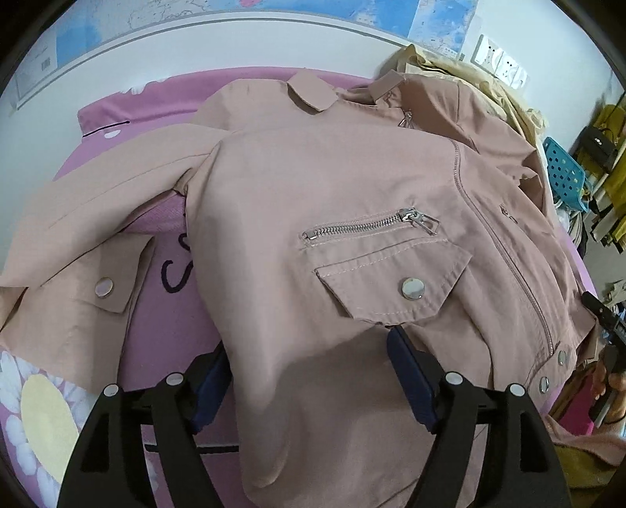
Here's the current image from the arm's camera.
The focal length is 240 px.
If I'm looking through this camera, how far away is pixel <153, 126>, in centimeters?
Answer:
25
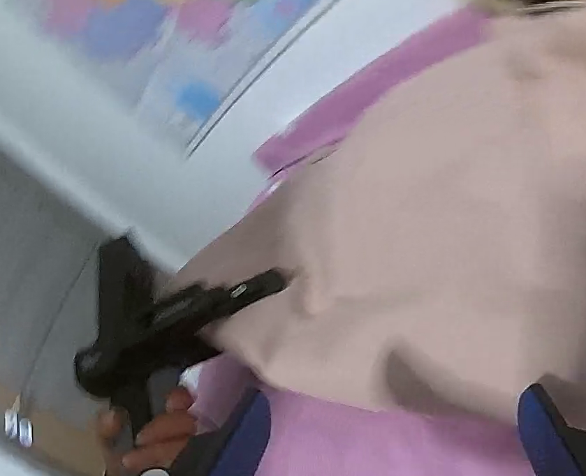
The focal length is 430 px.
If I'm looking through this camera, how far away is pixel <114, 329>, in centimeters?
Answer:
27
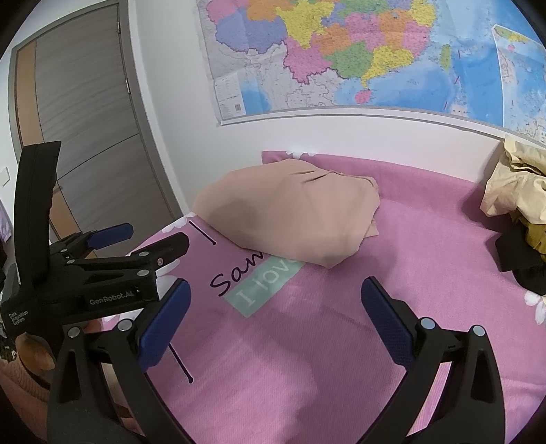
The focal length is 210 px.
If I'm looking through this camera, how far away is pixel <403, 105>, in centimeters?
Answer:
28
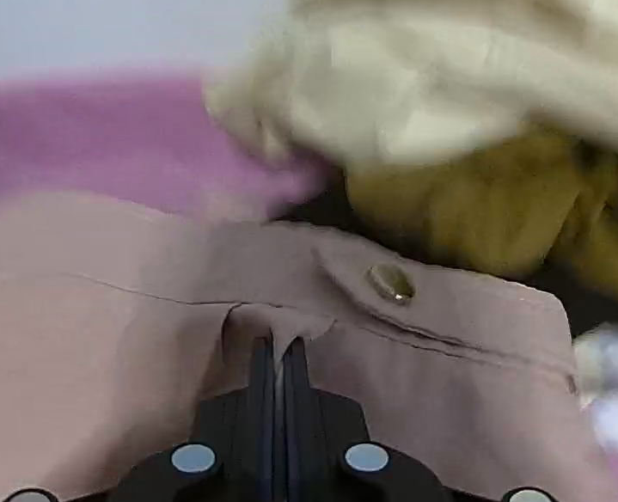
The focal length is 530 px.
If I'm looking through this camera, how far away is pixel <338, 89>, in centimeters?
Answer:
21
